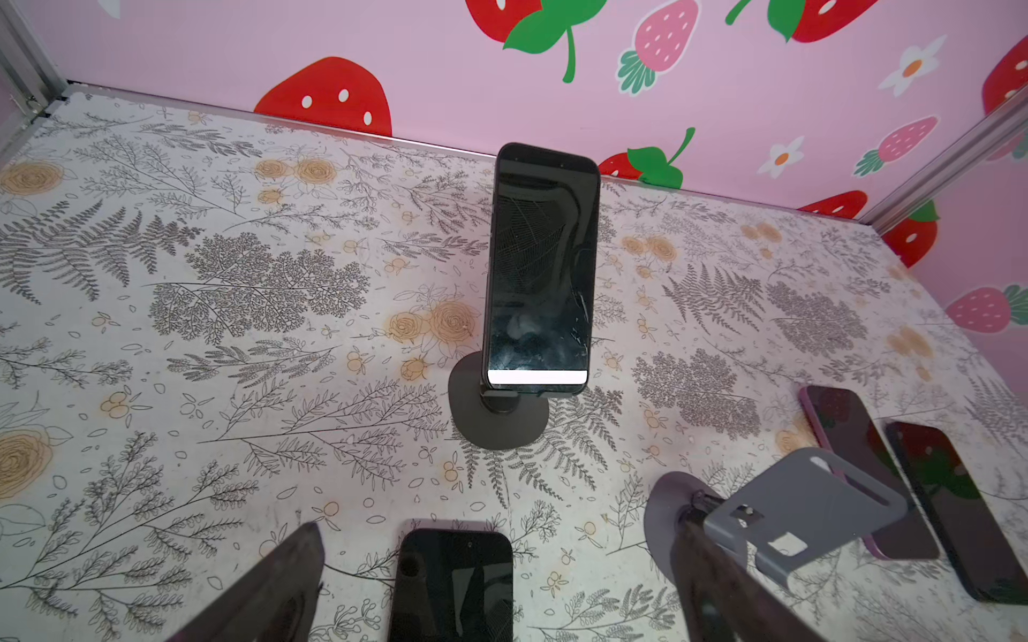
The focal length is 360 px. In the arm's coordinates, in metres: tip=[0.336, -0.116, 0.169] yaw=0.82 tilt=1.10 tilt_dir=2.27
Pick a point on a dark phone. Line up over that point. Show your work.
Dark phone: pixel (455, 569)
Where the gripper would land: (445, 573)
Error right in the image ≈ 0.006 m
Error up in the image ≈ 0.003 m
Image right, in the arm's axes = (cos(yaw), sin(yaw)) = (cos(0.82), sin(0.82)) = (0.682, 0.731)
Image up, in the arm's axes = (-sin(yaw), cos(yaw)) = (-0.731, 0.682)
Move = error right * image right + error up * image up = 0.006 * (0.682, 0.731) + 0.003 * (-0.731, 0.682) = (0.002, 0.006) m
New position = tip + move = (0.336, -0.116) + (0.002, 0.006) = (0.338, -0.110) m
Distance to move = sqrt(0.002^2 + 0.006^2) = 0.006 m
Already lined up (within 0.02 m)? 0.006 < 0.02, so yes
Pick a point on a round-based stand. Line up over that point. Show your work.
Round-based stand: pixel (498, 422)
Where the gripper would land: (445, 573)
Error right in the image ≈ 0.032 m
Error up in the image ≈ 0.092 m
Image right, in the arm's axes = (cos(yaw), sin(yaw)) = (cos(0.82), sin(0.82)) = (0.682, 0.731)
Image up, in the arm's axes = (-sin(yaw), cos(yaw)) = (-0.731, 0.682)
Move = error right * image right + error up * image up = 0.032 * (0.682, 0.731) + 0.092 * (-0.731, 0.682) = (-0.045, 0.086) m
New position = tip + move = (0.336, -0.116) + (-0.045, 0.086) = (0.291, -0.030) m
Distance to move = sqrt((-0.045)^2 + 0.086^2) = 0.097 m
Already lined up (within 0.02 m)? 0.097 >= 0.02, so no
